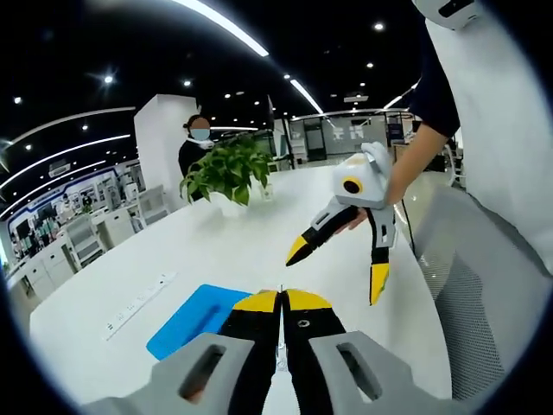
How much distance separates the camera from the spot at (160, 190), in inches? 85.3 inches.
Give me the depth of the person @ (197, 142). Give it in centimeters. 139.8 centimeters.
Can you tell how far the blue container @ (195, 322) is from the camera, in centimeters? 24.1 centimeters.
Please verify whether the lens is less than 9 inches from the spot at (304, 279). No.
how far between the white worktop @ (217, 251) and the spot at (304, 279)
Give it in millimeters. 284 millimeters.
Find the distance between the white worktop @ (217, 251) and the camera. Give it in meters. 0.501 meters.
